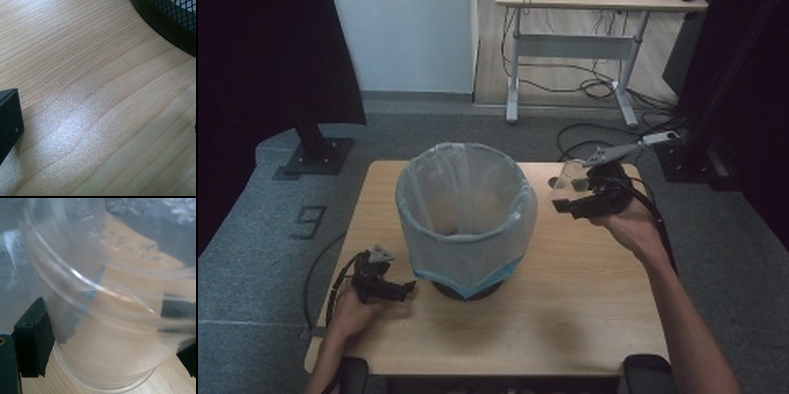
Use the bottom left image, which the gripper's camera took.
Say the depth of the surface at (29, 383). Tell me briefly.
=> Approximately 30.8 centimetres.
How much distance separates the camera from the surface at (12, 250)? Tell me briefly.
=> It's about 10.9 centimetres away.
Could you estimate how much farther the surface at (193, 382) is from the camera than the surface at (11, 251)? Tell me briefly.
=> 20.8 centimetres farther.
